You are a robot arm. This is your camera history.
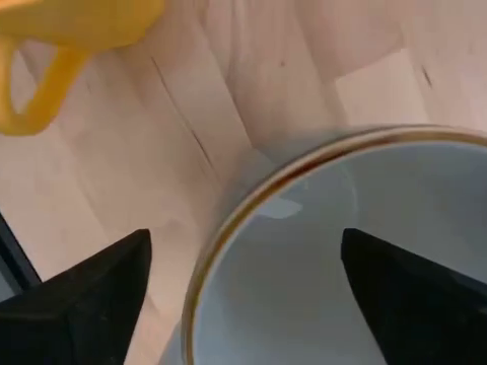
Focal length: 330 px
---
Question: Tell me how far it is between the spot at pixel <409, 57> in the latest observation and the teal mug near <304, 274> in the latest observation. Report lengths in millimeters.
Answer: 125 millimetres.

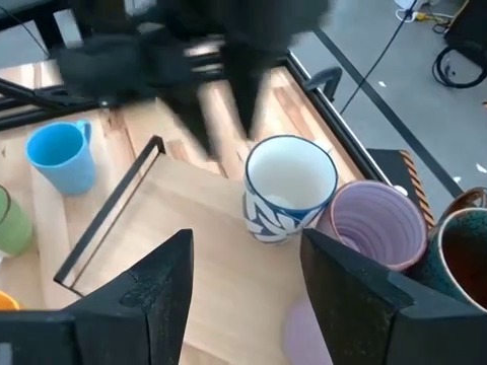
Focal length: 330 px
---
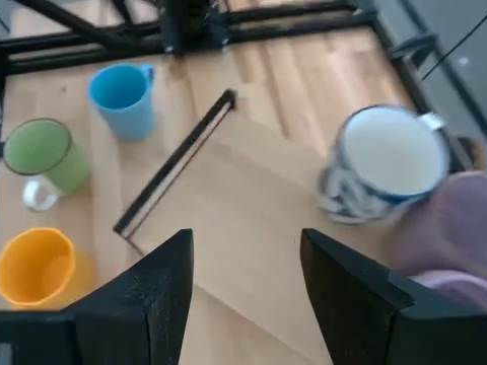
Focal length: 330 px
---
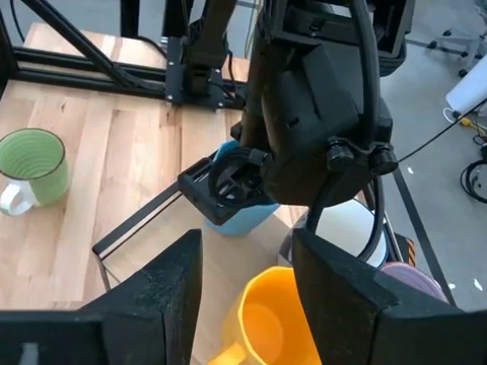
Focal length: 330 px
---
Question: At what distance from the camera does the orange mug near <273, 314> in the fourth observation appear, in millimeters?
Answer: 356 millimetres.

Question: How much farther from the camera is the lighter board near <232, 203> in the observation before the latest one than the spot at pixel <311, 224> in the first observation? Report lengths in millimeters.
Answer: 175 millimetres.

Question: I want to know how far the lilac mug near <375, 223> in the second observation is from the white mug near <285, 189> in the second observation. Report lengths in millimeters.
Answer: 113 millimetres.

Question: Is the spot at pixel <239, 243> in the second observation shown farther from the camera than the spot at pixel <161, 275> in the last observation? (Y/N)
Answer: Y.

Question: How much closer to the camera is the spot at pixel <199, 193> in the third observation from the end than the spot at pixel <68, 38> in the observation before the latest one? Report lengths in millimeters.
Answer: 201 millimetres.

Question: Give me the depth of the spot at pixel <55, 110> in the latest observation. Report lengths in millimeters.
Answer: 595 millimetres.

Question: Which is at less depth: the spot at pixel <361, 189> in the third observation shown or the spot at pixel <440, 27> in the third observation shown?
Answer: The spot at pixel <361, 189> in the third observation shown.

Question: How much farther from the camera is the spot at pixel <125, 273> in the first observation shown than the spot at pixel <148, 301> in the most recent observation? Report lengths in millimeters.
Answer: 21 millimetres.

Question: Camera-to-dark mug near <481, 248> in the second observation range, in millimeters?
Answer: 327 millimetres.

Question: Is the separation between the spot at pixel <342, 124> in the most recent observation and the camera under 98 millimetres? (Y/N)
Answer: N.

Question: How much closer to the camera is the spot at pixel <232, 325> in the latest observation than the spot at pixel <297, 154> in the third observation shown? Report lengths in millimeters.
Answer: 99 millimetres.

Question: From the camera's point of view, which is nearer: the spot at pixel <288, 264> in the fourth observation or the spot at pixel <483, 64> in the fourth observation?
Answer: The spot at pixel <288, 264> in the fourth observation.

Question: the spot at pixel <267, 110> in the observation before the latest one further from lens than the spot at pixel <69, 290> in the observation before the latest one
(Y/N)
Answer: Y.

